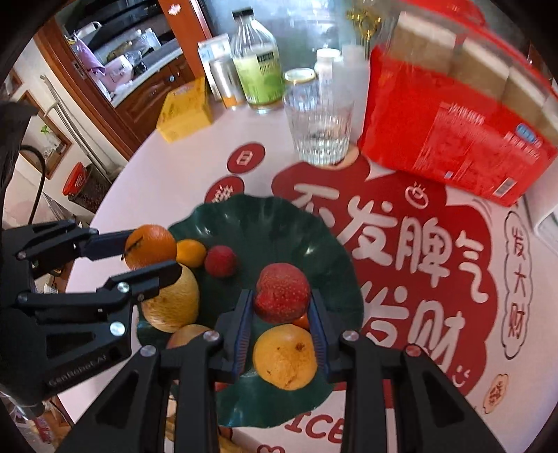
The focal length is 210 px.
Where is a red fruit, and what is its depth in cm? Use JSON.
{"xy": [281, 299], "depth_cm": 10.5}
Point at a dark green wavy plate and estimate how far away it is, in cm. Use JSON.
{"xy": [266, 231], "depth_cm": 22.1}
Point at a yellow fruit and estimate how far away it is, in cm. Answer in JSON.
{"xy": [175, 307], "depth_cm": 16.7}
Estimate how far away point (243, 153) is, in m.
0.297
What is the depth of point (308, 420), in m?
0.153
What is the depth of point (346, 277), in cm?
18.0
